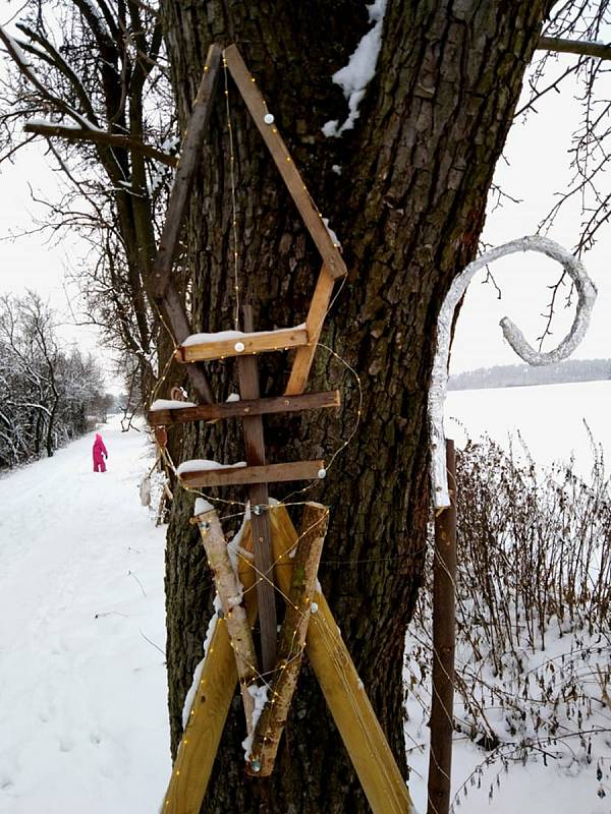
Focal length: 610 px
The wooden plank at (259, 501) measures 0.04 metres across.
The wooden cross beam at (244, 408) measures 0.04 metres across.
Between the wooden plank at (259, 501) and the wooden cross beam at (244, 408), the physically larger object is the wooden plank.
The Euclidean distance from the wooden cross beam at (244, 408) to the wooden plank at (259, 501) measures 0.25 metres.
